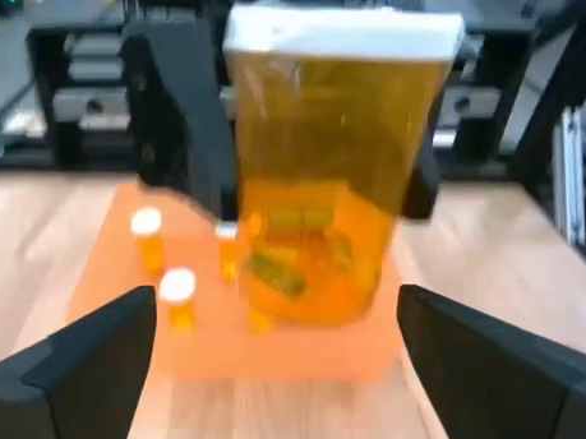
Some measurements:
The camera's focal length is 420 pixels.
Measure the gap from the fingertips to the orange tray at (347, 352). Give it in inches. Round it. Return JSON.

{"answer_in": 8}

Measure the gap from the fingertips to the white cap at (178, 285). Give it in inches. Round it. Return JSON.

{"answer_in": 9}

